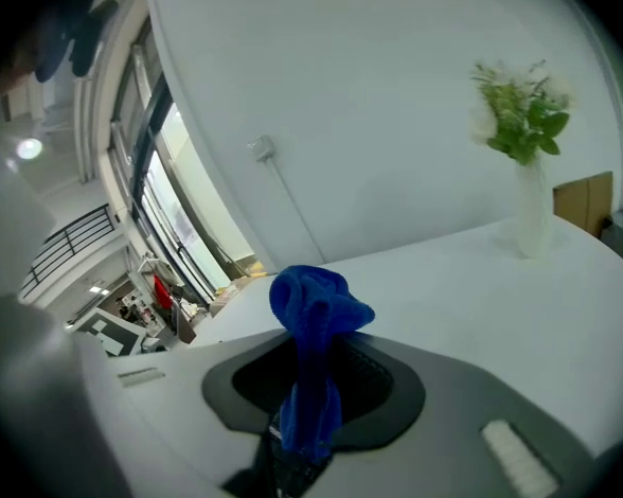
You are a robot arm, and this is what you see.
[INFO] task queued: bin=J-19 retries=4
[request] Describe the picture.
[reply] A gripper holds a bunched-up blue cloth over a white table, with a white vase of pale flowers and green leaves on the right and a bright, open interior on the left.
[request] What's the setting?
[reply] It's an indoor space with a white table against a plain, pale wall, and tall windows or glass doors to the left.
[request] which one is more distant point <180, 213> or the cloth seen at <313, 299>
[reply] point <180, 213>
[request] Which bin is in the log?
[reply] J-19
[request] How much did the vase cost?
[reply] The photo can't tell me that.
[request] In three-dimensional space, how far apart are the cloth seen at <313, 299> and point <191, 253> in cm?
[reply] roughly 235 centimetres
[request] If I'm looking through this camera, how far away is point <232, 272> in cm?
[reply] roughly 162 centimetres
